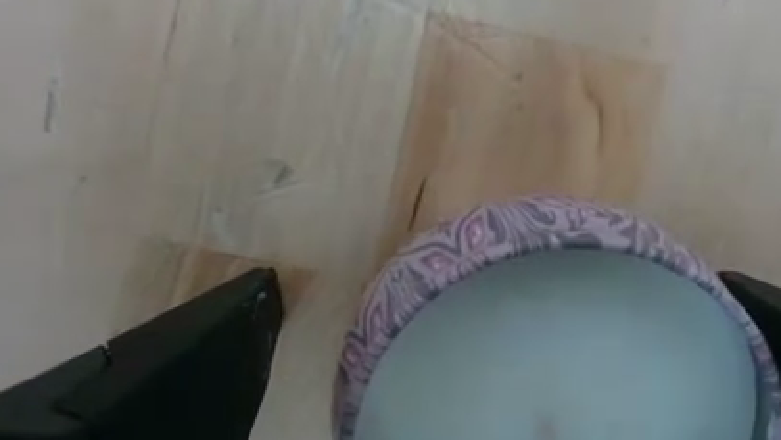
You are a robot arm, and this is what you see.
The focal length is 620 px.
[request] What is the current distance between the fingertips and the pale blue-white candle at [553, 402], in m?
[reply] 0.027 meters
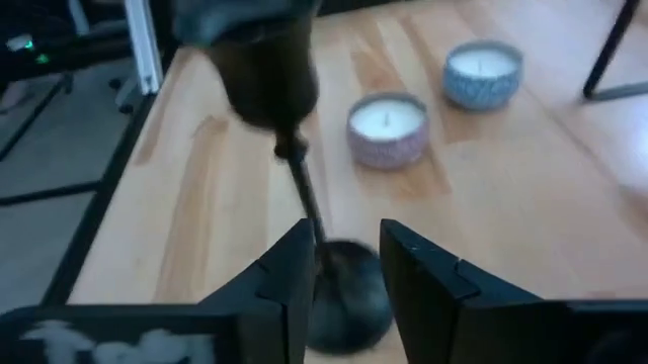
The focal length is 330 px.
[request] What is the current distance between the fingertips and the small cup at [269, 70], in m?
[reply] 0.061 meters
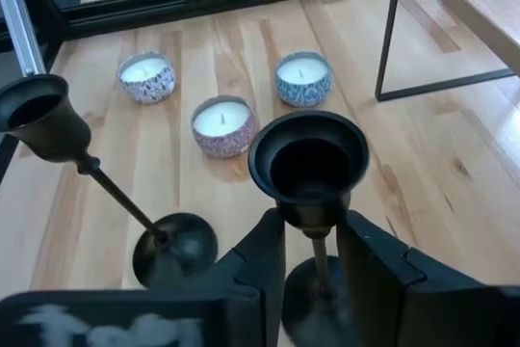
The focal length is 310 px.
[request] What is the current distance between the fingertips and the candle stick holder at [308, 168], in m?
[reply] 0.022 meters
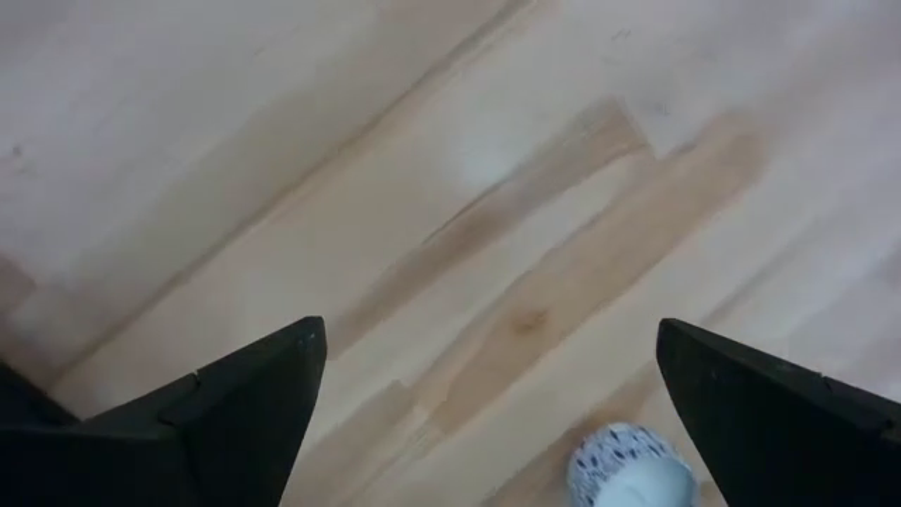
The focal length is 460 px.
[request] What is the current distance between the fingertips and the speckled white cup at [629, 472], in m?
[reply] 0.159 meters
